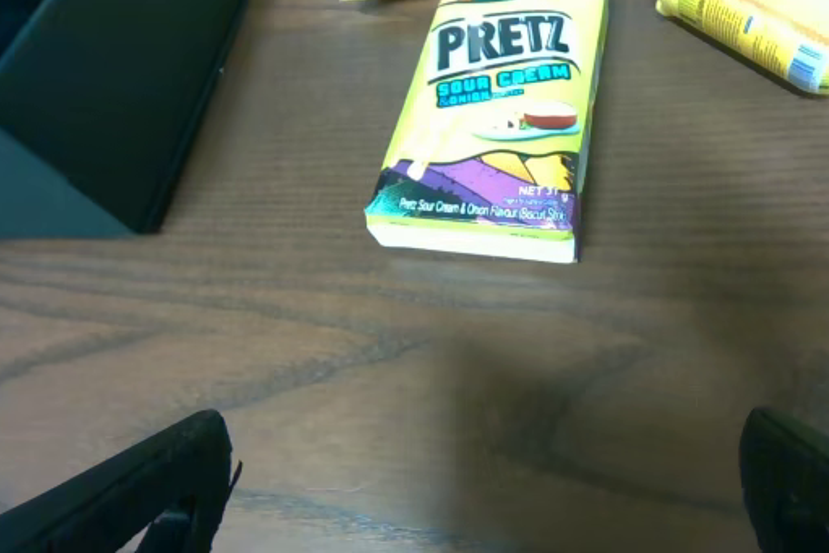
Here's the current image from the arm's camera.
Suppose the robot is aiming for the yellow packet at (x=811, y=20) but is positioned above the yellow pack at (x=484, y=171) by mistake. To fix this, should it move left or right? Right
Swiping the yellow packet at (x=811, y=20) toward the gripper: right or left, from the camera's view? Left
